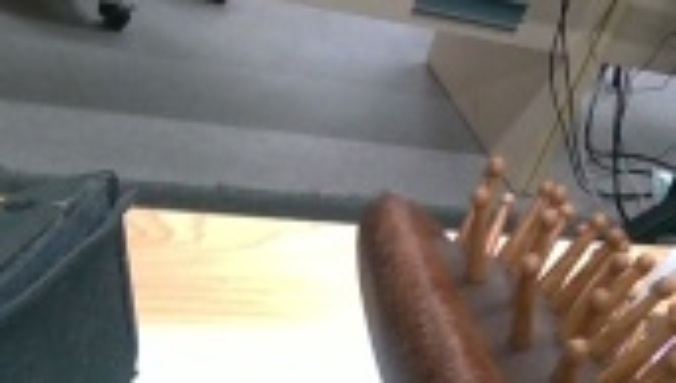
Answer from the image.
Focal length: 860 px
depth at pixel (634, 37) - 1.6 m
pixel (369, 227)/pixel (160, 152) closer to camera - Pixel (369, 227)
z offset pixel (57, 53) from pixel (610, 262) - 1.5 m
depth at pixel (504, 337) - 0.1 m
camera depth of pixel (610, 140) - 1.7 m
